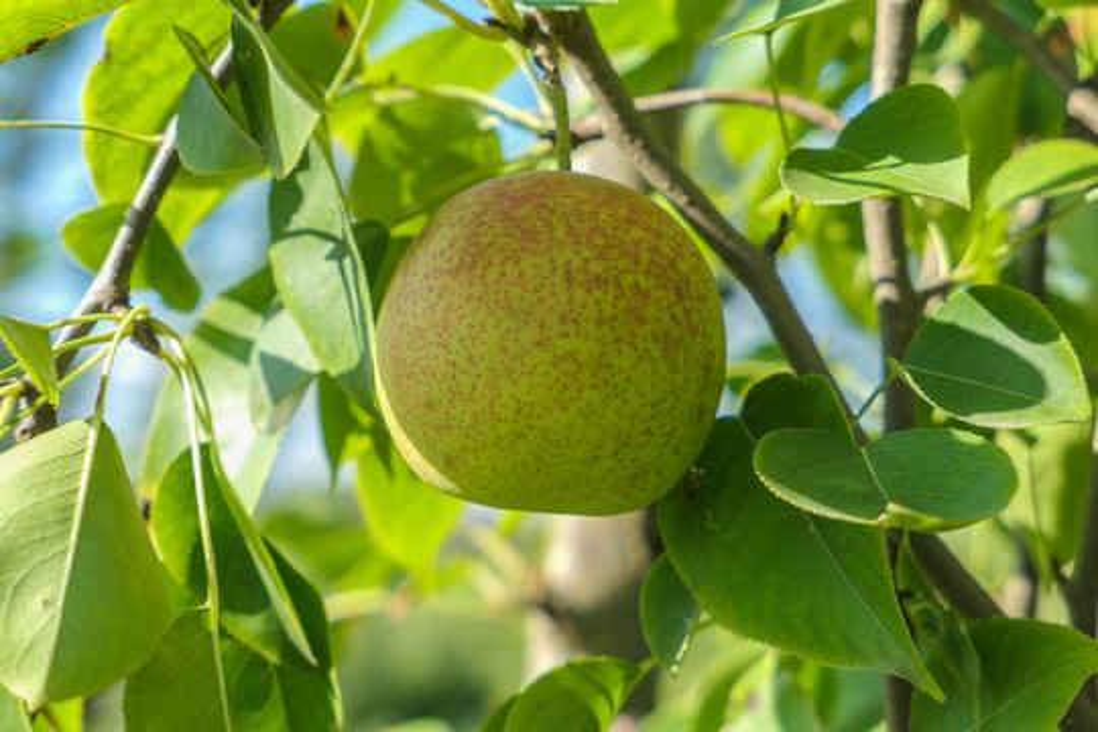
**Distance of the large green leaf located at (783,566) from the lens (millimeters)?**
about 356 millimeters

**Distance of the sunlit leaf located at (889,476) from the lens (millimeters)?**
about 335 millimeters

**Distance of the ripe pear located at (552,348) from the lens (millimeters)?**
about 356 millimeters

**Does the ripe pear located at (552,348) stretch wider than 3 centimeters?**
yes

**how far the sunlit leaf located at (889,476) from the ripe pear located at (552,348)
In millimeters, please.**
about 77 millimeters

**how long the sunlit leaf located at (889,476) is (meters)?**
about 0.053 meters

